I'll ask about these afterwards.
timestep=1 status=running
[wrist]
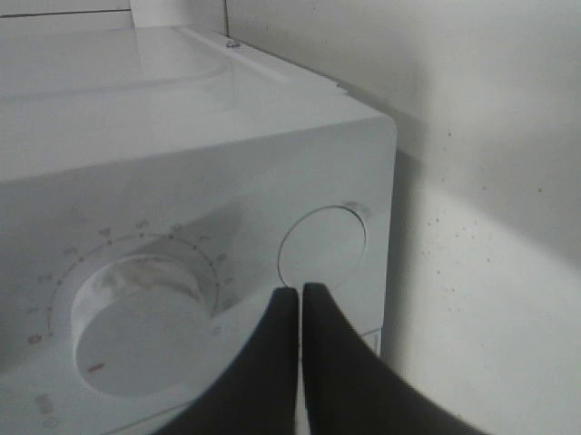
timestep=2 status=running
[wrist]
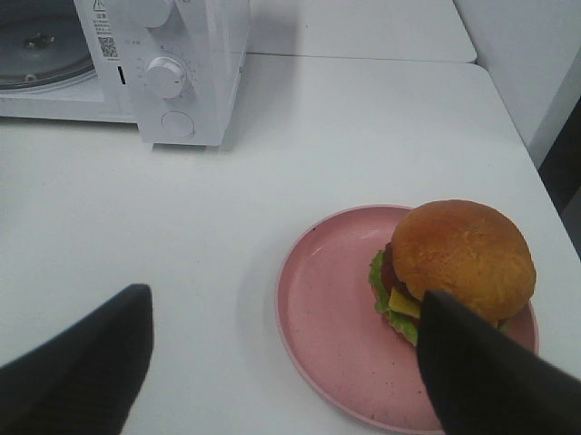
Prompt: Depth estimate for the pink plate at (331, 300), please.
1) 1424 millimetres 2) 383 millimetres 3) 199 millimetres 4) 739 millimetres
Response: 2

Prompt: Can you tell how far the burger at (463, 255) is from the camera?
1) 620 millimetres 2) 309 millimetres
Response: 2

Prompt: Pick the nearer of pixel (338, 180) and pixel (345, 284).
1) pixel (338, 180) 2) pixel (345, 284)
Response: 2

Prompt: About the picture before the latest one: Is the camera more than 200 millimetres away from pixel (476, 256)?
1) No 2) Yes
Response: 1

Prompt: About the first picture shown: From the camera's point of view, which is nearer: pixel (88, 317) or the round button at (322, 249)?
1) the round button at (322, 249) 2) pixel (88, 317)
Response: 2

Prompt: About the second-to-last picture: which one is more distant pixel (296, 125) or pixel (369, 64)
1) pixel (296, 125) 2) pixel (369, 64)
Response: 2

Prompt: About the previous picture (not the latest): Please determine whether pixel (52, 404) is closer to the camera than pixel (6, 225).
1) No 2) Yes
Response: 1

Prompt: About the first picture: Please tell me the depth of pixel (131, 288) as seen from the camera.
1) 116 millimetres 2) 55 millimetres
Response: 1

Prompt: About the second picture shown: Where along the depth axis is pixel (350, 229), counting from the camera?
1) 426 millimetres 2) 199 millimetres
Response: 1

